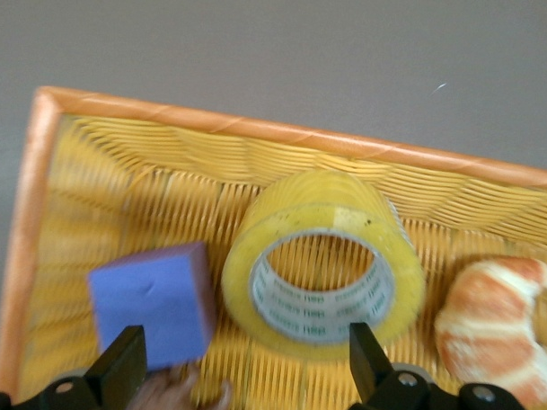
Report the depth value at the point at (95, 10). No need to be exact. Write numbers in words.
Twenty-seven centimetres
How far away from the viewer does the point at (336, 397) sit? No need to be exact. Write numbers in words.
Twenty-six centimetres
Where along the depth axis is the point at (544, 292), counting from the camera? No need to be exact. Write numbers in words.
Twenty-five centimetres
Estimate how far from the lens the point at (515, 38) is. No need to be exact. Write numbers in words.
Twenty-six centimetres
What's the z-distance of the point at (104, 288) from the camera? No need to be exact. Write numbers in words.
Twenty centimetres
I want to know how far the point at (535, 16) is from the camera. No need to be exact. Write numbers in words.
Twenty-six centimetres
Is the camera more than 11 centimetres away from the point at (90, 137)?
Yes
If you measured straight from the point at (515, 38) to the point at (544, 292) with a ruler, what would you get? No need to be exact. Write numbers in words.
Nineteen centimetres
